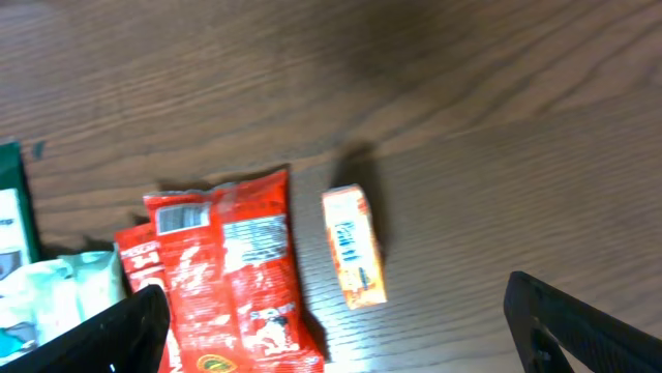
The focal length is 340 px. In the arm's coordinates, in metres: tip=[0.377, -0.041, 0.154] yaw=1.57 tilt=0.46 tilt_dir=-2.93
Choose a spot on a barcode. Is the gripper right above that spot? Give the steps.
Barcode: at (182, 217)
Going straight down, the gripper lands at: (347, 245)
Offset right in the image ≈ -0.121 m
Offset up in the image ≈ 0.014 m
Image right, in the arm's axes = (cos(yaw), sin(yaw)) = (cos(1.57), sin(1.57)) = (0.001, 1.000)
Image up, in the arm's axes = (-sin(yaw), cos(yaw)) = (-1.000, 0.001)
Move = offset right × image right + offset up × image up = -0.121 × (0.001, 1.000) + 0.014 × (-1.000, 0.001) = (-0.014, -0.121) m
Goal = tip + move = (0.377, -0.041) + (-0.014, -0.121) = (0.363, -0.162) m
Distance to move = √((-0.014)² + (-0.121)²) = 0.122 m
Lined up (within 0.02 m)? 0.122 ≥ 0.02, so no
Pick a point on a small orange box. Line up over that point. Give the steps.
Small orange box: at (350, 232)
Going straight down, the gripper lands at: (347, 245)
Offset right in the image ≈ 0.002 m
Offset up in the image ≈ 0.008 m
Image right, in the arm's axes = (cos(yaw), sin(yaw)) = (cos(1.57), sin(1.57)) = (0.001, 1.000)
Image up, in the arm's axes = (-sin(yaw), cos(yaw)) = (-1.000, 0.001)
Move = offset right × image right + offset up × image up = 0.002 × (0.001, 1.000) + 0.008 × (-1.000, 0.001) = (-0.008, 0.002) m
Goal = tip + move = (0.377, -0.041) + (-0.008, 0.002) = (0.369, -0.039) m
Distance to move = √((-0.008)² + 0.002²) = 0.008 m
Already lined up (within 0.02 m)? 0.008 < 0.02, so yes
